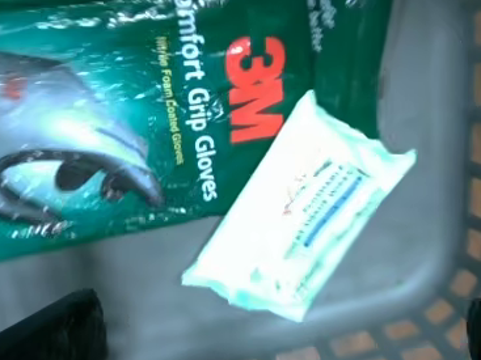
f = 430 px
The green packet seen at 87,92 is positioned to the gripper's left.
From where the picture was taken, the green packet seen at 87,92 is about 0.182 meters away.
